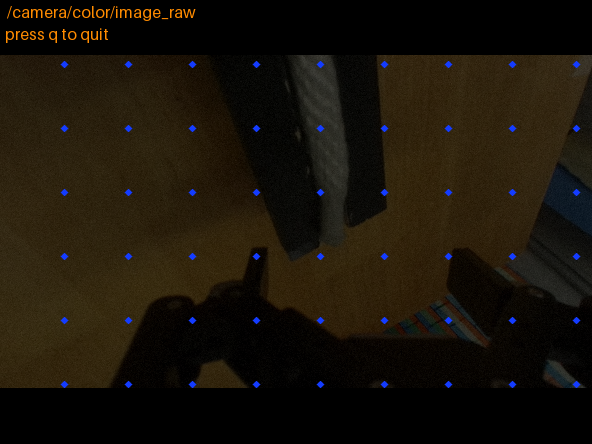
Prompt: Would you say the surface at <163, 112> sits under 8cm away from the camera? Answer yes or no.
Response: No

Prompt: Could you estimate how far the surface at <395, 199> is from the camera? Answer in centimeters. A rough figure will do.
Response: 29cm

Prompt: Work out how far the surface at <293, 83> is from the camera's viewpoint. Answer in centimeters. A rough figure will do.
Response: 14cm

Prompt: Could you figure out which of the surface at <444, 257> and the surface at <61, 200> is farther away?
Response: The surface at <444, 257>

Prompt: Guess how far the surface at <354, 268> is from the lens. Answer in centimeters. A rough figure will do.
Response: 33cm

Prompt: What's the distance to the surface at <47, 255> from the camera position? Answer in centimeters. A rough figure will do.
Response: 19cm

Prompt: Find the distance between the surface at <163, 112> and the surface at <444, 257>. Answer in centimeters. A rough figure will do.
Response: 33cm

